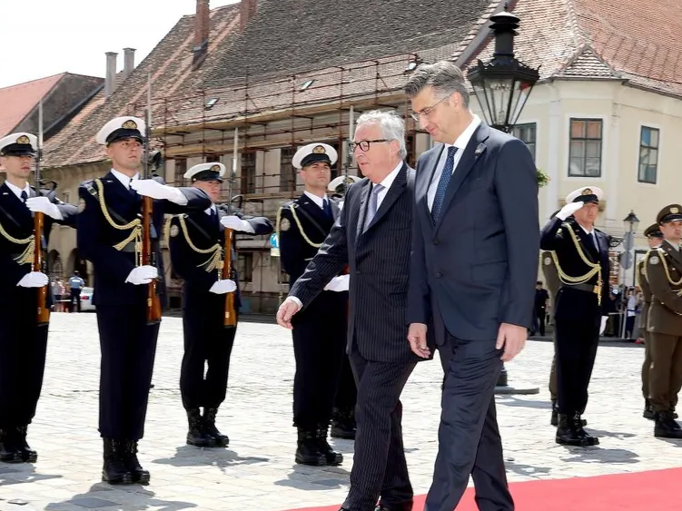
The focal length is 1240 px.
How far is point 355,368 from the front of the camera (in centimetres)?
594

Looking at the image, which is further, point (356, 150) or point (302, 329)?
point (302, 329)

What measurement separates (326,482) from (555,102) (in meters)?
28.3

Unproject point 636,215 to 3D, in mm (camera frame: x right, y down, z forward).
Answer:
(8383, -1138, 34913)

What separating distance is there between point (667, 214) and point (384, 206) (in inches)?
211

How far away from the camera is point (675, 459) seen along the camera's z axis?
8.73 m

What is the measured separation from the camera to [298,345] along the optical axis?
8003 millimetres

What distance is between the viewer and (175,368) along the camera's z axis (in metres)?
15.7

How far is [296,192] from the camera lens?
42530 mm

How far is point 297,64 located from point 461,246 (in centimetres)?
4021

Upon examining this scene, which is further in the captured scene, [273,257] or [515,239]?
[273,257]

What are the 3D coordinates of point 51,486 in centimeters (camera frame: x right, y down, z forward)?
(-160, 128, 694)

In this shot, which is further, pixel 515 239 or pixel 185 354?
pixel 185 354

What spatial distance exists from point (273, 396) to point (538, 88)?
78.3 feet

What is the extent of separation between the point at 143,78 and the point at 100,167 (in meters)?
5.88

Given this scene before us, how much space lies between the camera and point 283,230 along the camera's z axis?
8.55m

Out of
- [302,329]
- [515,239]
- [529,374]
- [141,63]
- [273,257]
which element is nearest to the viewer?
[515,239]

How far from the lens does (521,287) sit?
16.6 feet

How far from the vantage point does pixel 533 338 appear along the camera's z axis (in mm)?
30656

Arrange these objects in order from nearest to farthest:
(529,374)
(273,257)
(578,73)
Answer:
(529,374) < (578,73) < (273,257)

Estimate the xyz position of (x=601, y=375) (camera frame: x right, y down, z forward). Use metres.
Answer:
(3.72, 1.71, 17.52)

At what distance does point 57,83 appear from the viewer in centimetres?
6363

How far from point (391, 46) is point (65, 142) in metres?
23.0
